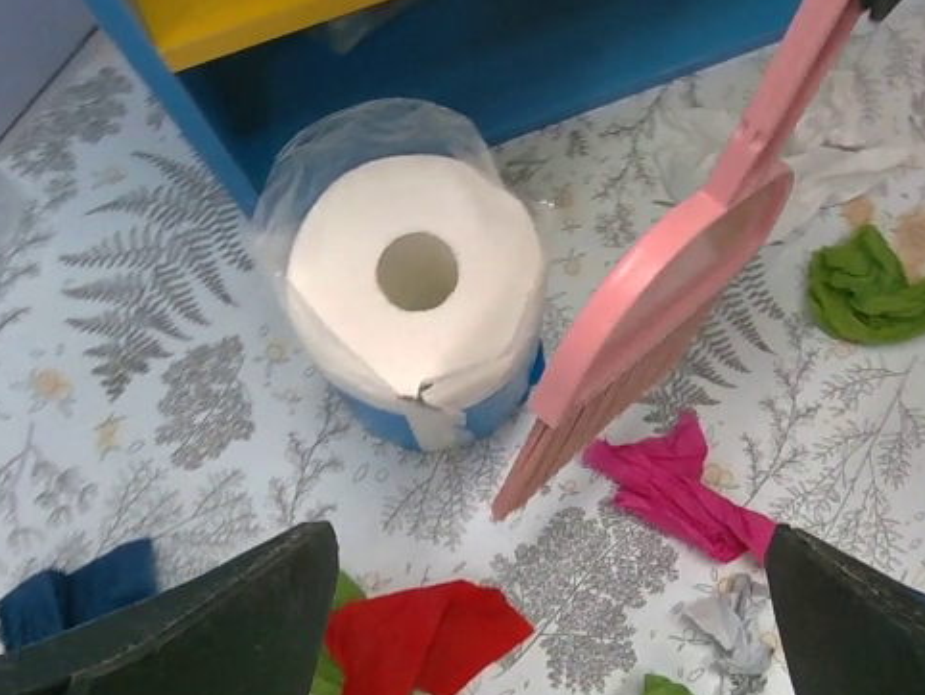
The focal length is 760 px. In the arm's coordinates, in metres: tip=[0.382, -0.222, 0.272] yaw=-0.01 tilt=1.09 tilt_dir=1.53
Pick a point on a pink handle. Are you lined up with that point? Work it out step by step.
Pink handle: at (824, 23)
Spot straight below the gripper: (529, 587)
Gap right in the image ≈ 0.054 m
Gap up in the image ≈ 0.106 m
Image right, in the arm's axes = (cos(yaw), sin(yaw)) = (cos(-0.01), sin(-0.01)) = (1.000, -0.010)
Image up, in the arm's axes = (-sin(yaw), cos(yaw)) = (0.010, 1.000)
Move = gap right × image right + gap up × image up = 0.054 × (1.000, -0.010) + 0.106 × (0.010, 1.000) = (0.055, 0.105) m
Target = tip + move = (0.382, -0.222) + (0.055, 0.105) = (0.437, -0.117) m
Length of the move = √(0.055² + 0.105²) = 0.119 m
Lined up (within 0.02 m)? 0.119 ≥ 0.02, so no
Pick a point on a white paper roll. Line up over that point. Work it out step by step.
White paper roll: at (417, 258)
Spot straight below the gripper: (529, 587)
Gap right in the image ≈ -0.051 m
Gap up in the image ≈ 0.134 m
Image right, in the arm's axes = (cos(yaw), sin(yaw)) = (cos(-0.01), sin(-0.01)) = (1.000, -0.010)
Image up, in the arm's axes = (-sin(yaw), cos(yaw)) = (0.010, 1.000)
Move = gap right × image right + gap up × image up = -0.051 × (1.000, -0.010) + 0.134 × (0.010, 1.000) = (-0.050, 0.135) m
Target = tip + move = (0.382, -0.222) + (-0.050, 0.135) = (0.332, -0.087) m
Length of the move = √((-0.050)² + 0.135²) = 0.144 m
Lined up before moving (within 0.02 m)? 0.144 ≥ 0.02, so no
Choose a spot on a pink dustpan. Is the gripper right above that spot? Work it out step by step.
Pink dustpan: at (640, 321)
Spot straight below the gripper: (529, 587)
Gap right in the image ≈ 0.024 m
Gap up in the image ≈ 0.062 m
Image right, in the arm's axes = (cos(yaw), sin(yaw)) = (cos(-0.01), sin(-0.01)) = (1.000, -0.010)
Image up, in the arm's axes = (-sin(yaw), cos(yaw)) = (0.010, 1.000)
Move = gap right × image right + gap up × image up = 0.024 × (1.000, -0.010) + 0.062 × (0.010, 1.000) = (0.025, 0.062) m
Target = tip + move = (0.382, -0.222) + (0.025, 0.062) = (0.407, -0.160) m
Length of the move = √(0.025² + 0.062²) = 0.067 m
Lined up (within 0.02 m)? 0.067 ≥ 0.02, so no
